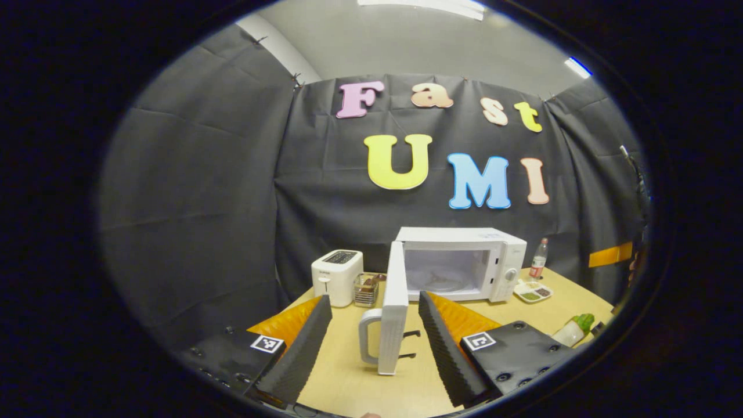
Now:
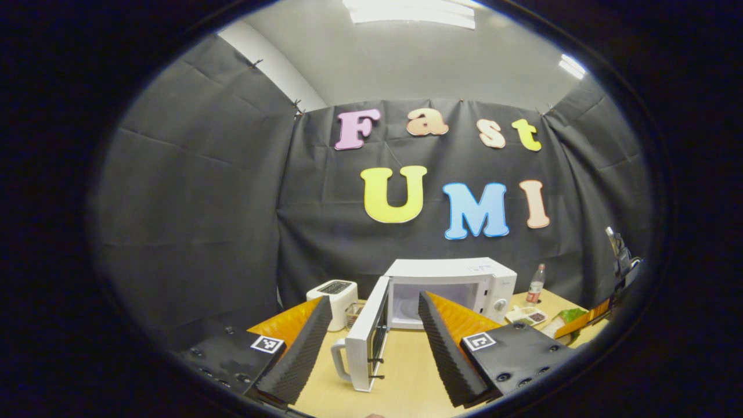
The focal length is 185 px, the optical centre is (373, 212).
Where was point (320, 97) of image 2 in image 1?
[317, 74]
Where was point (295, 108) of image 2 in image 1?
[294, 81]
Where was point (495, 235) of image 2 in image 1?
[497, 207]
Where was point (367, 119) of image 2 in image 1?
[370, 90]
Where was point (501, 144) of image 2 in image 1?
[504, 122]
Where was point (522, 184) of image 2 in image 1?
[523, 161]
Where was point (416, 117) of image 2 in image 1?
[421, 90]
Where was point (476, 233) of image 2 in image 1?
[479, 204]
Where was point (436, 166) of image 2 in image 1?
[440, 136]
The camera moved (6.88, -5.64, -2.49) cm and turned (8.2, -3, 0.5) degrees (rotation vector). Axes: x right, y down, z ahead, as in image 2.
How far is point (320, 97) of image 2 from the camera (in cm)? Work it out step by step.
Match in image 1: (317, 74)
Lens distortion: too large to triangulate
Depth ≈ 244.9 cm
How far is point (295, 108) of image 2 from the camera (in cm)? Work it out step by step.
Match in image 1: (294, 81)
Lens distortion: too large to triangulate
Depth ≈ 121.3 cm
